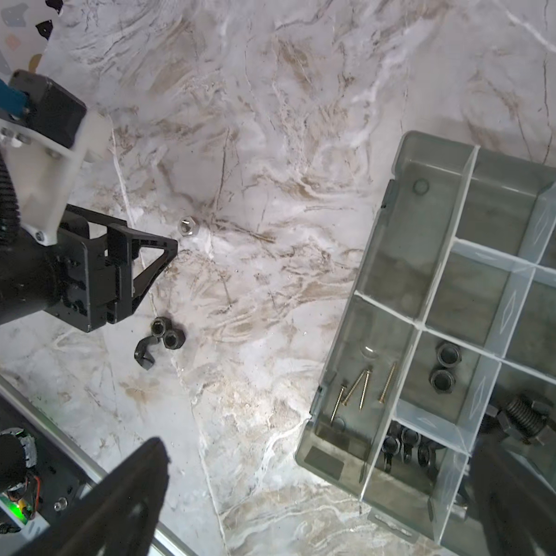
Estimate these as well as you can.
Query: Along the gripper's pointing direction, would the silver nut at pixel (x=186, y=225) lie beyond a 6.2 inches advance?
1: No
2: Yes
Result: 2
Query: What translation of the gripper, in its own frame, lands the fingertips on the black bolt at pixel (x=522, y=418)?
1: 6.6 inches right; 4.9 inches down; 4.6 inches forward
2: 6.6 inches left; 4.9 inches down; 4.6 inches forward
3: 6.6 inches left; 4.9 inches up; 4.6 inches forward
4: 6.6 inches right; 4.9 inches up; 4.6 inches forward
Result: 1
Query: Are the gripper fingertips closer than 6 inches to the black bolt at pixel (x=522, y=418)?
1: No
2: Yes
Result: 1
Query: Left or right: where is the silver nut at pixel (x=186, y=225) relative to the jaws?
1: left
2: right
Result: 1
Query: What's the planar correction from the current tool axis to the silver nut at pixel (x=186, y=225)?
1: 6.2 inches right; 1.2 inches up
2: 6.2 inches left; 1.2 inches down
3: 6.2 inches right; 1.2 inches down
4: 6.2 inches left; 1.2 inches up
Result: 2
